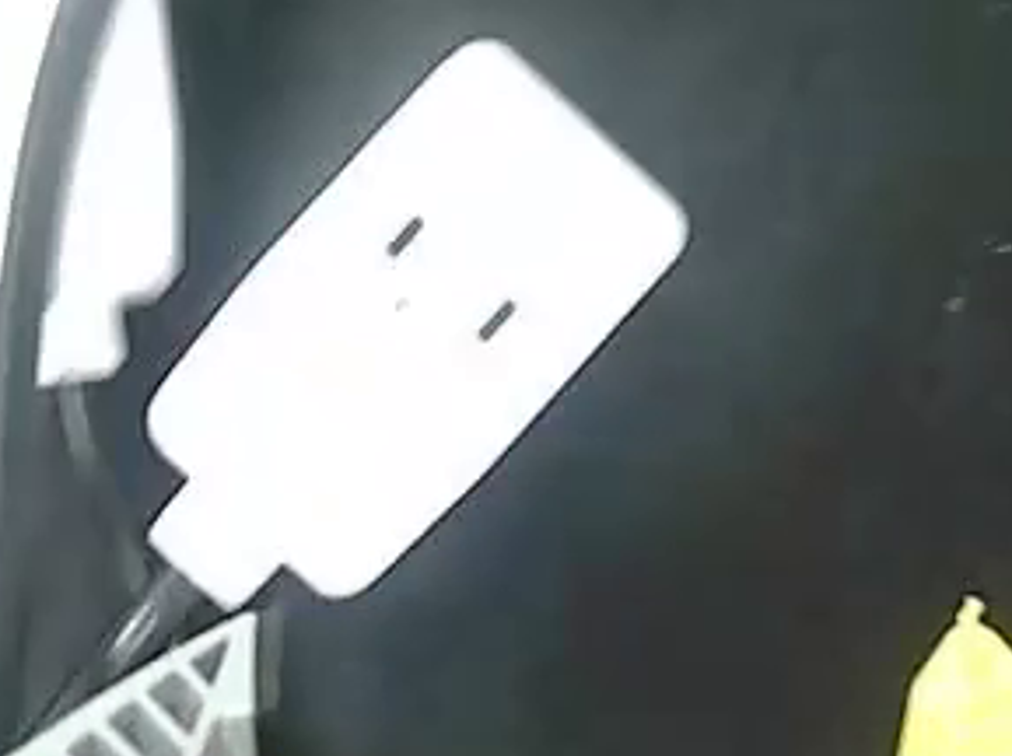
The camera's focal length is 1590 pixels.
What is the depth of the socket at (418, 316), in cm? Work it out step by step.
Real size ≈ 5.9 cm
Opposite edges: (182, 576), (595, 124)
Size in the image = √((595 - 182)² + (576 - 124)²) = 612 px
Depth = focal length · real size / size in the image = 1590 · 5.9 / 612 = 15.3 cm
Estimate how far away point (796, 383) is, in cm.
17.0
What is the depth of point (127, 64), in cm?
15.1
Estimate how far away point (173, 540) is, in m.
0.153
